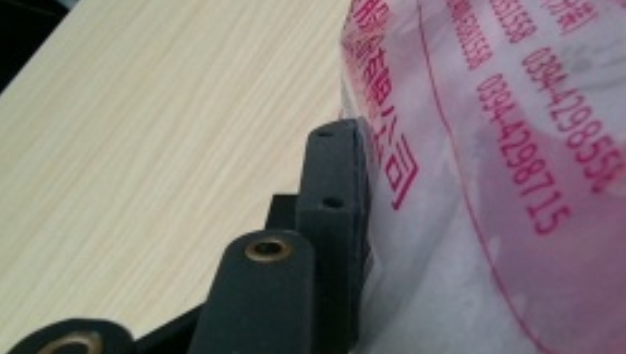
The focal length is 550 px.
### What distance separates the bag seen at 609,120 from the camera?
62 millimetres

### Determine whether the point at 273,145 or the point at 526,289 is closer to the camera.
the point at 526,289

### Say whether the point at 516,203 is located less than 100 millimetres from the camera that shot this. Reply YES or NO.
YES

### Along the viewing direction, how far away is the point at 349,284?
88 millimetres

